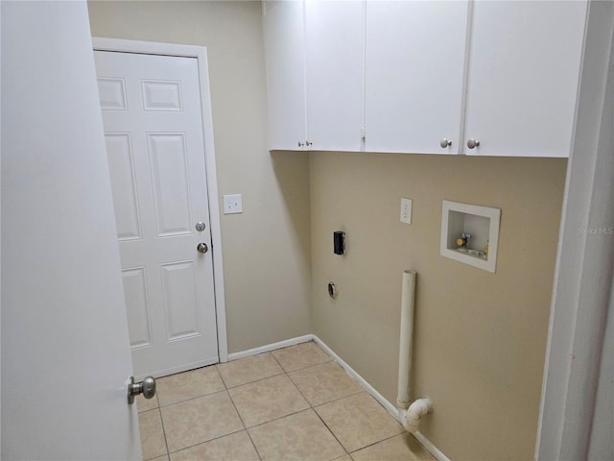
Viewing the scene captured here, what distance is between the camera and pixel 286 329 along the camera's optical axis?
119 inches

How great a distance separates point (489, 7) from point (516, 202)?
0.65 metres

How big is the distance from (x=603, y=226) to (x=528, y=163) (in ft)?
3.51

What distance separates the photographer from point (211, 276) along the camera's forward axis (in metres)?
2.68

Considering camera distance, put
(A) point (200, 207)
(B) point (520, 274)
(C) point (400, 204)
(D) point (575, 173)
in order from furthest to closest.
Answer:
(A) point (200, 207)
(C) point (400, 204)
(B) point (520, 274)
(D) point (575, 173)

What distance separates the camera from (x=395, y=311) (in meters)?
2.12

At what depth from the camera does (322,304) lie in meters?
2.93

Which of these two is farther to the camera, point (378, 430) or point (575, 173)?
point (378, 430)

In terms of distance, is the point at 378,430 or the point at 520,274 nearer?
the point at 520,274

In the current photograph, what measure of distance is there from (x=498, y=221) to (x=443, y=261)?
353 millimetres

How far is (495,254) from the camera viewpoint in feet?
4.94

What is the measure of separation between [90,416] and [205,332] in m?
2.10

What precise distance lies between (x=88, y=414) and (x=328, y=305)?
222cm

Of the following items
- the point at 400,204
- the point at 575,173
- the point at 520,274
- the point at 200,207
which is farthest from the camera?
the point at 200,207

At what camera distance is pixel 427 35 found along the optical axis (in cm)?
132

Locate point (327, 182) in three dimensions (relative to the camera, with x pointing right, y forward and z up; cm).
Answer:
(14, 264, 32)

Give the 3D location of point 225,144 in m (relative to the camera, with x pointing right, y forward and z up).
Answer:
(-0.52, 2.55, 0.55)

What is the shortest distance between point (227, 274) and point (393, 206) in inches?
50.4

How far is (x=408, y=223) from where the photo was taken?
1.94m

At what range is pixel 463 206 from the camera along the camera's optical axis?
5.30ft

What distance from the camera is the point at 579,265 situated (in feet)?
1.38

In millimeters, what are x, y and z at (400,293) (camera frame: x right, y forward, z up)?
(487, 2064, -327)

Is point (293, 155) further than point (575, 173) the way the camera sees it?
Yes
